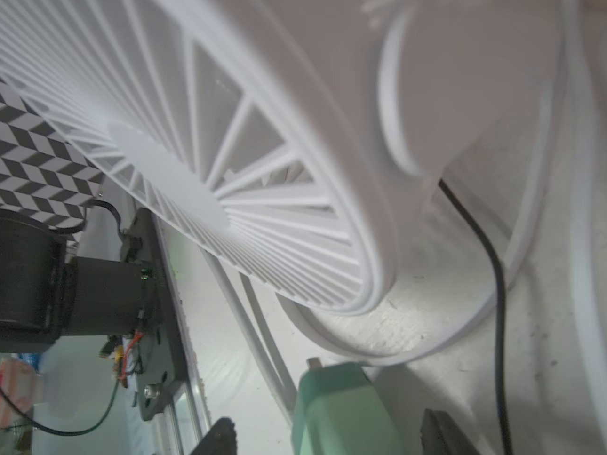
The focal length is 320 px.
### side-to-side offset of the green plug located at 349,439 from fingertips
1.3 centimeters to the right

